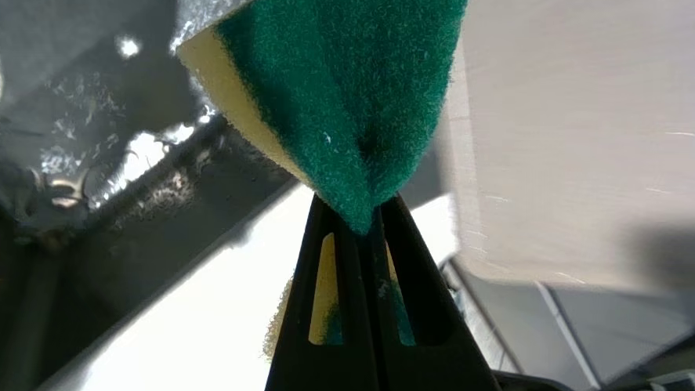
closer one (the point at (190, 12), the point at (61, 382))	The point at (61, 382).
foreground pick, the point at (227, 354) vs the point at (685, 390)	The point at (227, 354).
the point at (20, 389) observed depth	23.7 centimetres.
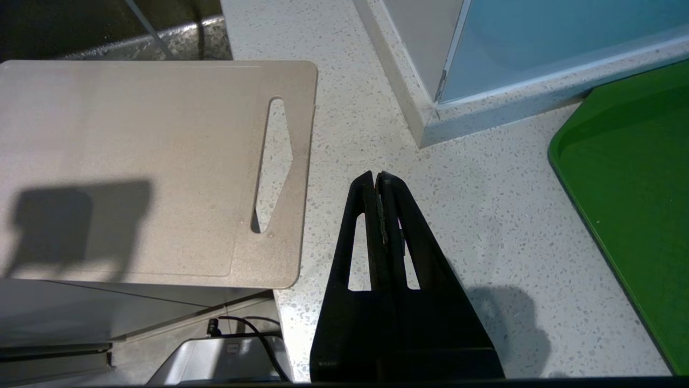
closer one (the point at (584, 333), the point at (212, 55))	The point at (584, 333).
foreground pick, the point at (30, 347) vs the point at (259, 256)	The point at (259, 256).
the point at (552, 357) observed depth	29.7 centimetres.
